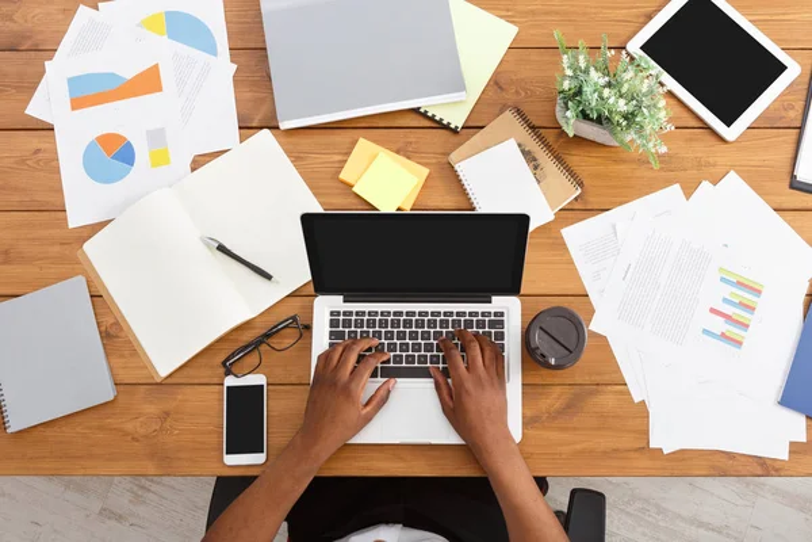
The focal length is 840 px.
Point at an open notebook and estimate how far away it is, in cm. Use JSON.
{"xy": [196, 274], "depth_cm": 127.0}
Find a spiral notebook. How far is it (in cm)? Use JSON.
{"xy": [532, 152], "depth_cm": 131.4}
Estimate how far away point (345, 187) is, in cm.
131.7
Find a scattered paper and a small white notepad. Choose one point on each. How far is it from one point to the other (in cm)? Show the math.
Scattered paper: at (115, 130), depth ≈ 132.8 cm
Small white notepad: at (504, 183), depth ≈ 130.2 cm
Gap across the image ≈ 62.1 cm
Depth gap = 132.8 - 130.2 = 2.6 cm
Straight-line distance = √(gap across the image² + depth gap²) = √(62.1² + 2.6²) = 62.2 cm
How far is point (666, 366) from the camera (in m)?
1.25
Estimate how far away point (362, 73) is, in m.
1.32
